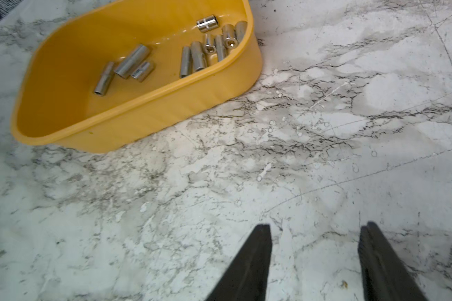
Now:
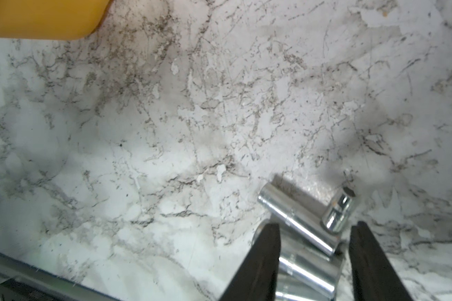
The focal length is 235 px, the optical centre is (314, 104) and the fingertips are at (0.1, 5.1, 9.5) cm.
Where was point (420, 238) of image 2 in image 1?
out of view
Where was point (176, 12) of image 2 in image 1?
[168, 174]
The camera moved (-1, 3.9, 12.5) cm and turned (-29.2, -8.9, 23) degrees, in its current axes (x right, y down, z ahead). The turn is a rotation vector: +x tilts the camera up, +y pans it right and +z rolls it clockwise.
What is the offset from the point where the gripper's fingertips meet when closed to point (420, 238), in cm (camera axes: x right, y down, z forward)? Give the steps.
Match in image 1: out of view, so can't triangulate
Estimated depth ≈ 10.9 cm
Right of the camera ≈ 4.9 cm
Down from the camera ≈ 5.8 cm
From the fingertips = (right, down, depth) - fingertips = (4.9, 5.8, 10.9) - (0.1, 5.1, 9.5) = (4.8, 0.7, 1.4) cm
Between the fingers? maybe
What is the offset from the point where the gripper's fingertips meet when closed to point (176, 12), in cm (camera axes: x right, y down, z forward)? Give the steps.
Match in image 1: (168, 174)
Lens distortion: small, but non-square pixels can throw off triangulation
Estimated depth ≈ 15.4 cm
Right of the camera ≈ -9.1 cm
Down from the camera ≈ -5.7 cm
From the fingertips = (right, down, depth) - fingertips = (-9.1, -5.7, 15.4) - (0.1, 5.1, 9.5) = (-9.2, -10.8, 5.9) cm
Between the fingers? no
